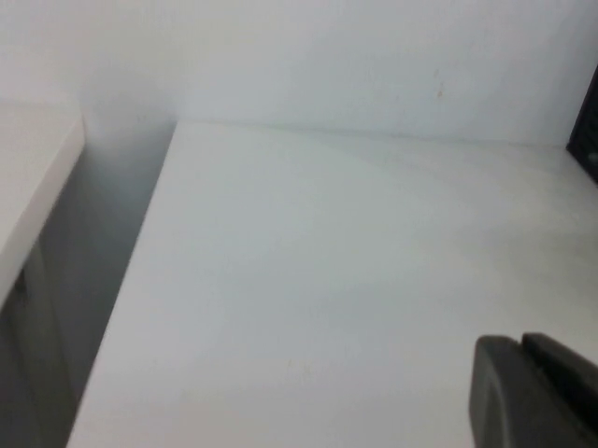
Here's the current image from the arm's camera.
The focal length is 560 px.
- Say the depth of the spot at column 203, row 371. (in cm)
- 32.8 centimetres.
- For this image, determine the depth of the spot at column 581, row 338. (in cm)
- 39.1 centimetres.
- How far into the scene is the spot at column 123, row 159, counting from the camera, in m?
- 0.625 metres.
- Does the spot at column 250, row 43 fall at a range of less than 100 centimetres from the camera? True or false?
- True.
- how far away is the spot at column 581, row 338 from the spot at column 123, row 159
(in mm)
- 477 millimetres.
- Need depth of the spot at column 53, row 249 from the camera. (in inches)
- 27.2 inches.
